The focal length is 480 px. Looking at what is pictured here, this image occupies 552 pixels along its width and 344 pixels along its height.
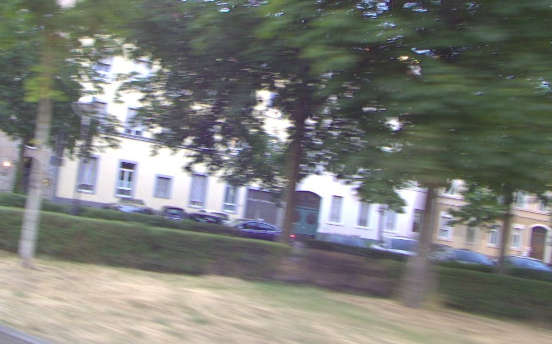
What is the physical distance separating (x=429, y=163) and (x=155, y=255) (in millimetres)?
4612

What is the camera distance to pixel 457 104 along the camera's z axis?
6507 mm

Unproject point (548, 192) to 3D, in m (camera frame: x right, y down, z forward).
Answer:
(4.06, 0.32, 7.66)

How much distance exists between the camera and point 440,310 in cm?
793

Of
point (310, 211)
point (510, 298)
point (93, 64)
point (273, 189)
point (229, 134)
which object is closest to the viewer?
point (93, 64)

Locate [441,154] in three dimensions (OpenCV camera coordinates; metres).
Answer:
(2.33, -0.23, 7.16)

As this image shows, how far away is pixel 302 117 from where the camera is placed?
1229 centimetres

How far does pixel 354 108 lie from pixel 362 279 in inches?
126

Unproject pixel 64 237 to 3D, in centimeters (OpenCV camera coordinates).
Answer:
(-365, 108, 791)

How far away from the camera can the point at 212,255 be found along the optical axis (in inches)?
345

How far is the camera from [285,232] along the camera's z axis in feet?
42.3

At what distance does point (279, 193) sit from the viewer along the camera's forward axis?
3028 cm

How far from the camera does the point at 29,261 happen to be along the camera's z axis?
21.8 ft

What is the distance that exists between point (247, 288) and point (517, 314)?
16.2ft

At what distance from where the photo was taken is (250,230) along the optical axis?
22.7m

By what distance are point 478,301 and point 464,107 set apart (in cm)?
407

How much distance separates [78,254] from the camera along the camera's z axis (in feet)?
26.2

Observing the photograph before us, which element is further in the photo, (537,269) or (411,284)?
(537,269)

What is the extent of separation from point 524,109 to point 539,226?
44584 millimetres

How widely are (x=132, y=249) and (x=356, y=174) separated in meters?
4.07

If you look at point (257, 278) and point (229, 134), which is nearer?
point (257, 278)

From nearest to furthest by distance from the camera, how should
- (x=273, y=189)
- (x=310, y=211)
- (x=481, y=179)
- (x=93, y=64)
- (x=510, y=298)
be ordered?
(x=93, y=64), (x=481, y=179), (x=510, y=298), (x=273, y=189), (x=310, y=211)

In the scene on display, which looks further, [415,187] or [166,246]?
[166,246]
